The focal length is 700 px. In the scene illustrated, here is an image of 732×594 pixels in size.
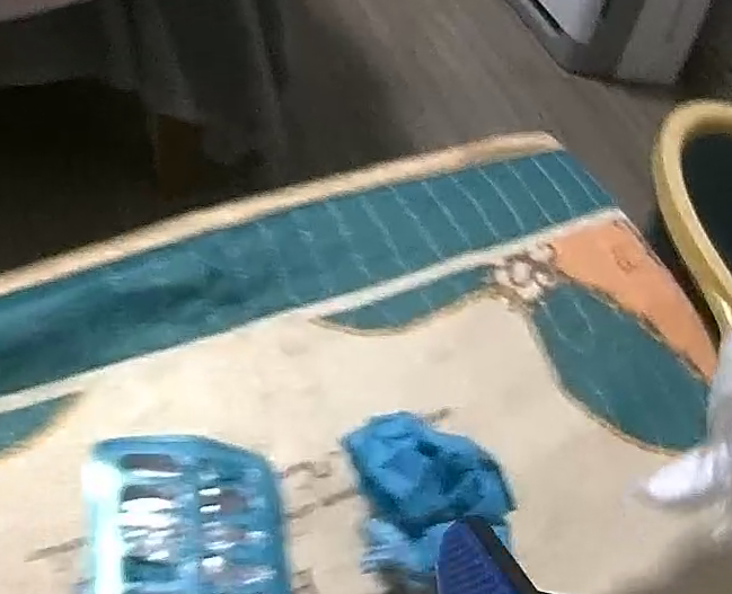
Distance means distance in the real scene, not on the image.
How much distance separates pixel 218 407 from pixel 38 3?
0.29 m

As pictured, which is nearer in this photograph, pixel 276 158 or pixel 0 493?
pixel 0 493

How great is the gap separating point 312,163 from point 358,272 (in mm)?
410

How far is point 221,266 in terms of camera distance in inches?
11.68

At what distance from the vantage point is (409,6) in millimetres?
967

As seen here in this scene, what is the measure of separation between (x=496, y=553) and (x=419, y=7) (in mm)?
988

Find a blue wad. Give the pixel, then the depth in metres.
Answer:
(426, 490), 0.221 metres

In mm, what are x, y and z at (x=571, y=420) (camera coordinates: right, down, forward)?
(92, 52, 294)

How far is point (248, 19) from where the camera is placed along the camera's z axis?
496mm

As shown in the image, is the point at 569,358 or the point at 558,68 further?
the point at 558,68

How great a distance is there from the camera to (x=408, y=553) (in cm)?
22.0

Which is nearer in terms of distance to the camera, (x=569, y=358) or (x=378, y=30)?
(x=569, y=358)

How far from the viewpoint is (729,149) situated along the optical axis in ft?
1.49

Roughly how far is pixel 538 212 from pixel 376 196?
3.54 inches

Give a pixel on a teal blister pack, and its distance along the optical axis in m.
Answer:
[190, 569], 0.203 m

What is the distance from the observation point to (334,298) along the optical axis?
30.5cm

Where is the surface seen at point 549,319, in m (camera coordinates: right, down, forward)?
(0.089, 0.010, 0.325)

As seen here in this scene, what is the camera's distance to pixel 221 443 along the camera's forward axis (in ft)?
0.81

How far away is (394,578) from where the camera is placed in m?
0.24
